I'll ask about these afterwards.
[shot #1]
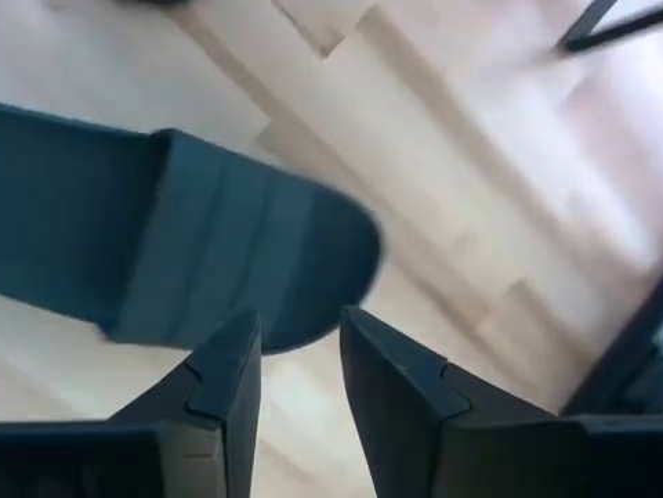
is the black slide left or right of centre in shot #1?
Left.

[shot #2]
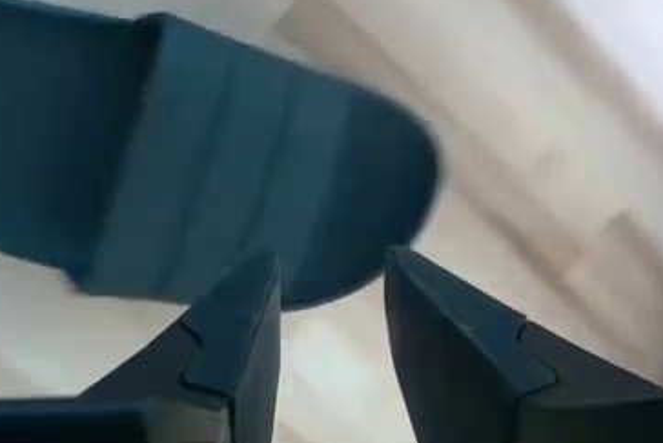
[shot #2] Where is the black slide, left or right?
Left.

